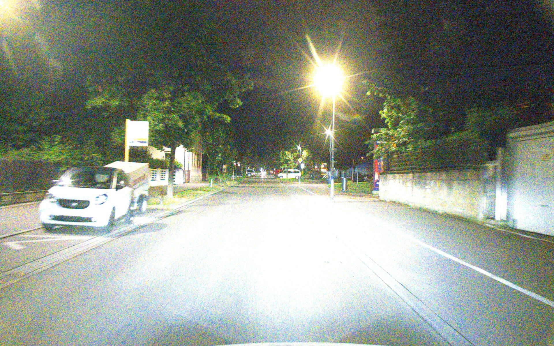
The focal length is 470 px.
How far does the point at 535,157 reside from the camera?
11.7 meters

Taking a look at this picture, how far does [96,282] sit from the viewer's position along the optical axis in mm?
6495

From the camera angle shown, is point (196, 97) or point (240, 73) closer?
point (196, 97)

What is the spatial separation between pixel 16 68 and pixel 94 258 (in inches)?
813

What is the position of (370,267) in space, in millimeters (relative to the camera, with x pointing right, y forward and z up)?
(1478, 7704, -1537)

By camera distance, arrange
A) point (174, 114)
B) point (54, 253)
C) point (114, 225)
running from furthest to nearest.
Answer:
1. point (174, 114)
2. point (114, 225)
3. point (54, 253)

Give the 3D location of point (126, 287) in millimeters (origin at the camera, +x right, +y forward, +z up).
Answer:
(-2048, 6143, -1480)

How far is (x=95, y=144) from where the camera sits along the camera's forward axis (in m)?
23.6

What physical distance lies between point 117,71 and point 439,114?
1403 cm

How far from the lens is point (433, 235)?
1110cm

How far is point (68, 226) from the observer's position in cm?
1100

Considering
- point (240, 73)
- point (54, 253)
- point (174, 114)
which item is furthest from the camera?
point (240, 73)

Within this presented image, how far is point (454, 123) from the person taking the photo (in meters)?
16.9

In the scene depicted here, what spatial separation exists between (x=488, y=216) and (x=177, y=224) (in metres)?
9.05

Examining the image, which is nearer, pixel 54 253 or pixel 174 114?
pixel 54 253

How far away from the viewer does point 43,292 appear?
19.5 feet

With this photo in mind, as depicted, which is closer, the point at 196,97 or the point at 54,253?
the point at 54,253

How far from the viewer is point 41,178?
1835 cm

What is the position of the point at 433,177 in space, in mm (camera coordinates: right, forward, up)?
(5682, 17378, -257)

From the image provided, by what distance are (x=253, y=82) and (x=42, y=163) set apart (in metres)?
10.1

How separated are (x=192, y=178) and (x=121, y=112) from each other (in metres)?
29.2

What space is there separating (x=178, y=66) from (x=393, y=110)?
967cm

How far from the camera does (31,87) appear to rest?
23.5 m
